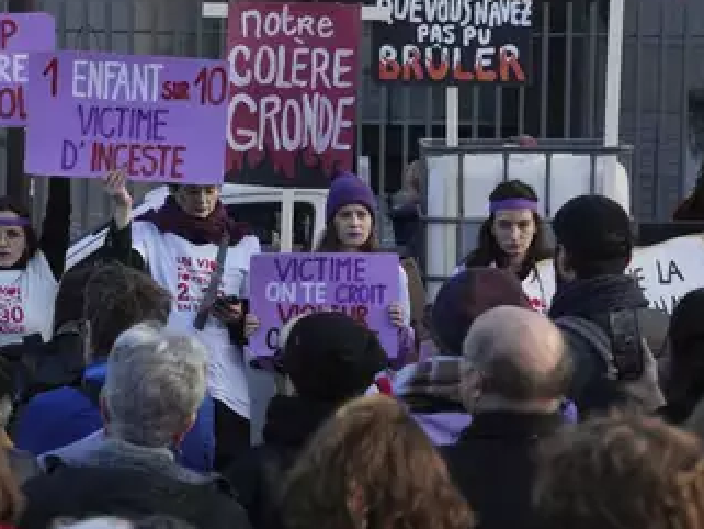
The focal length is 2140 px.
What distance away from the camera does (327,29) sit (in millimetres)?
9375

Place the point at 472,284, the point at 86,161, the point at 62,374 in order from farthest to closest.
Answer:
the point at 86,161 > the point at 62,374 > the point at 472,284

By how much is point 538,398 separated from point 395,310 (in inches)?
133

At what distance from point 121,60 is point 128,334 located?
13.0ft

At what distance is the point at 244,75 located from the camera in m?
9.31

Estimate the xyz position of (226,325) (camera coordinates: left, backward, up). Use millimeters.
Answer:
(473, -8081, -232)

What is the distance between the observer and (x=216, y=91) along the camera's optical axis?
340 inches

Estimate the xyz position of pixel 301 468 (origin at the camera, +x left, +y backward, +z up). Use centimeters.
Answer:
(9, -376, -36)

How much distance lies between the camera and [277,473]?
502cm

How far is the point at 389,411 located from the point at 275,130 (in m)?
5.55

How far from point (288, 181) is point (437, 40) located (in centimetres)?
112

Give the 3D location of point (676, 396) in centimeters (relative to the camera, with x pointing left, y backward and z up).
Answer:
(-92, -611, -37)

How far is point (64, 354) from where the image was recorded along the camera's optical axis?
23.4ft

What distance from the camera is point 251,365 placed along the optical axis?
815cm

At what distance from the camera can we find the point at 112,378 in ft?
15.2

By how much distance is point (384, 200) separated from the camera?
1546cm

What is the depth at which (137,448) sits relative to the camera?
4523 millimetres

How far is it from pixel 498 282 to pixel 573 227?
0.44 metres

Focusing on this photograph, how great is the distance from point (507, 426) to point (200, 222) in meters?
4.00

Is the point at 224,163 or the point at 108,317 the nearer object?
the point at 108,317

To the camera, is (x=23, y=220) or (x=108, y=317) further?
(x=23, y=220)

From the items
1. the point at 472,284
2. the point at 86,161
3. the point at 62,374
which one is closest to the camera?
the point at 472,284
